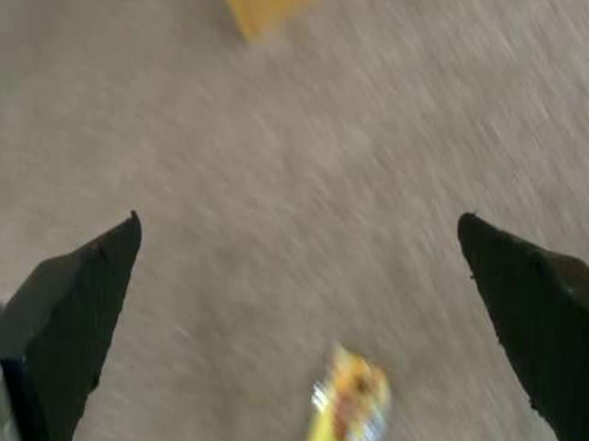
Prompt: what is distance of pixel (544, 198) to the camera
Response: about 34 cm

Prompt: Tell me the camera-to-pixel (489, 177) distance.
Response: about 36 cm

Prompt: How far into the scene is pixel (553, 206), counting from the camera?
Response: about 34 cm

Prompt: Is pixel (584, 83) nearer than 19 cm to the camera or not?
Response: nope

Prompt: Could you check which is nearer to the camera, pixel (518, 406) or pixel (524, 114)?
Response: pixel (518, 406)

